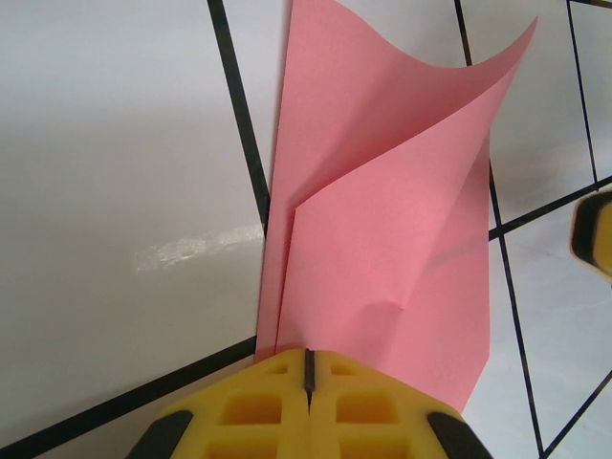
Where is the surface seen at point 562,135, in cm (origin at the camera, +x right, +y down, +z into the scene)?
(12.8, -4.8, 18.5)

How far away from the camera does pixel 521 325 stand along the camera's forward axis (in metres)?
0.16

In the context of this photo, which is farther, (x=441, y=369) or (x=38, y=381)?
(x=441, y=369)

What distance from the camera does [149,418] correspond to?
3.05 inches

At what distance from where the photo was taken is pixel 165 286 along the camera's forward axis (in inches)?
3.17

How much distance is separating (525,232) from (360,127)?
3.83 inches

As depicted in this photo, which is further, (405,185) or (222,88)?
(405,185)

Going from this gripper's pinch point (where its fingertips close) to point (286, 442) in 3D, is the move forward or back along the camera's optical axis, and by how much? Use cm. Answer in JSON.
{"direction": "back", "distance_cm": 3.7}

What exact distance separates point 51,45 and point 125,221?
0.117ft

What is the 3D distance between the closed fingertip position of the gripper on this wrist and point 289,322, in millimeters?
12

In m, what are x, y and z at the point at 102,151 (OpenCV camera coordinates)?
(-0.040, -0.016, 0.075)

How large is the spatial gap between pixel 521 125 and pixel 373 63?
0.09 meters

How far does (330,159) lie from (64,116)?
0.208 ft

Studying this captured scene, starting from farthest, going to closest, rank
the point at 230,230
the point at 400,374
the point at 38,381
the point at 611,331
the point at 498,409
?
the point at 611,331
the point at 498,409
the point at 400,374
the point at 230,230
the point at 38,381

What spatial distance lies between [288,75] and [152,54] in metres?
0.03

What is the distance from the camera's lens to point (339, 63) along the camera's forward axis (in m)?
0.11

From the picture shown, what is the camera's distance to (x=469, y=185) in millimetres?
141

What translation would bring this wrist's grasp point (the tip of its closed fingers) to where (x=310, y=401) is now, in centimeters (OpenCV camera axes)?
(0.0, -0.4, -2.6)

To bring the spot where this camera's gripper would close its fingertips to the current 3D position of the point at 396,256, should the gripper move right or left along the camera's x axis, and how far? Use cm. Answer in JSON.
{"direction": "right", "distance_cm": 2.7}

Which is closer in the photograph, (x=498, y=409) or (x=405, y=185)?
(x=405, y=185)

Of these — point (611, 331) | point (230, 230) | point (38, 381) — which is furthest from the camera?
point (611, 331)

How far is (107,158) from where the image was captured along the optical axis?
75 mm

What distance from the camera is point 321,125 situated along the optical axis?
0.10 meters

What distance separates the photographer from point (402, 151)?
0.12m

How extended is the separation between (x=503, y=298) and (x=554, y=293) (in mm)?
43

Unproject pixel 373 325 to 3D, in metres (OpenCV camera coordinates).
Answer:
(0.020, 0.028, 0.111)

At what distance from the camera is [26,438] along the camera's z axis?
6.6cm
